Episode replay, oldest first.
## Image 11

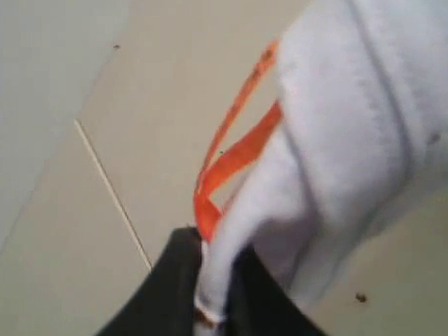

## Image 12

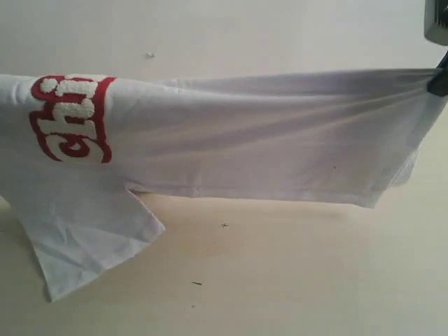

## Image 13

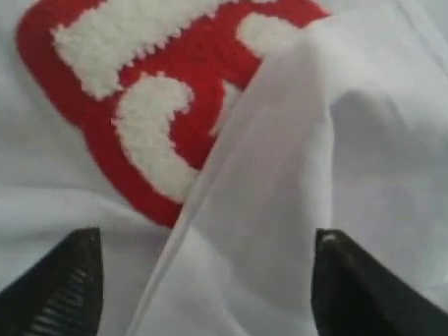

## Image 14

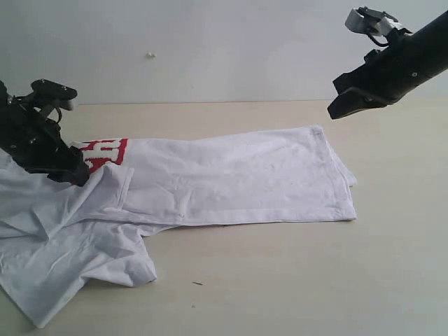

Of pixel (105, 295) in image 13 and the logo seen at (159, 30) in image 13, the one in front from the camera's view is the logo seen at (159, 30) in image 13.
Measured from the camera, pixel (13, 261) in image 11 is 748 mm away.
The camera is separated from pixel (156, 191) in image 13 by 156 mm.
